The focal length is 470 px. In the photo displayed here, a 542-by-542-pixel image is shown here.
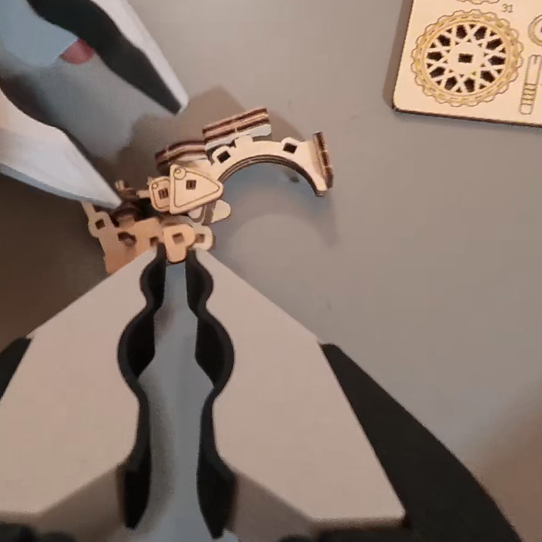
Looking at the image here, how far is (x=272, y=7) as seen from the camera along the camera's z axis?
190 mm

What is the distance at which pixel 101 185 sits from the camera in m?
0.134

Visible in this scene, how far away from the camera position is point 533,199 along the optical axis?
177 mm

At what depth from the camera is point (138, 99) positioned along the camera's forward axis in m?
0.188

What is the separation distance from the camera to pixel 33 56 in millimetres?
166

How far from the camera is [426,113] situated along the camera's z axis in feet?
0.593

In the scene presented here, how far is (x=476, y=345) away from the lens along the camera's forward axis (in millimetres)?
172

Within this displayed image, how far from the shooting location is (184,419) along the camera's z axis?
172 mm

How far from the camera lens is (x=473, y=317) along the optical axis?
0.173 meters
